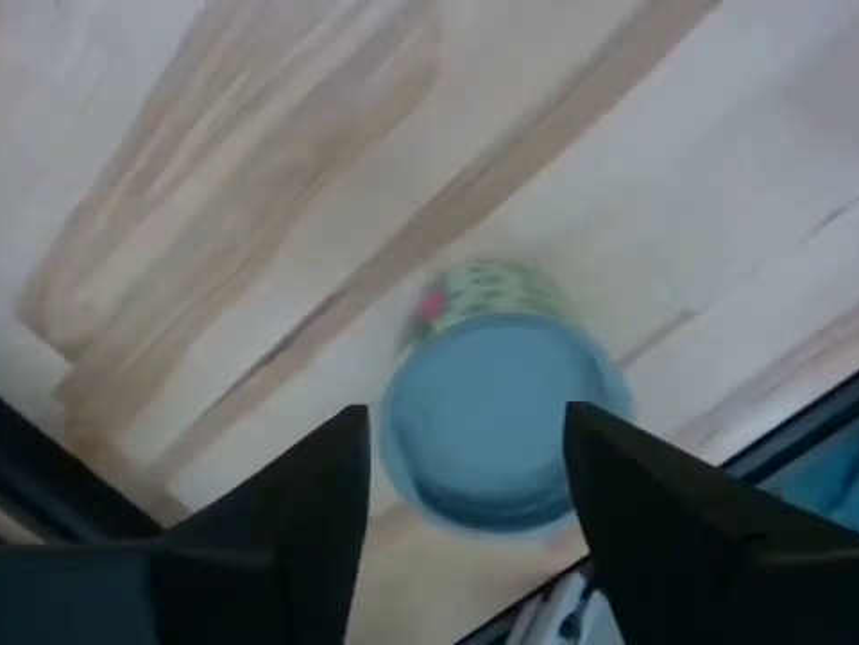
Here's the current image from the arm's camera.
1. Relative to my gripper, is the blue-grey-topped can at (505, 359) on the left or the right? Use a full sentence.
In this image, the blue-grey-topped can at (505, 359) sits on the gripper's right.
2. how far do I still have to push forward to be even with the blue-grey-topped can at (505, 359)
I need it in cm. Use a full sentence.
The axial distance from the jaws to the blue-grey-topped can at (505, 359) is 3.7 centimetres.
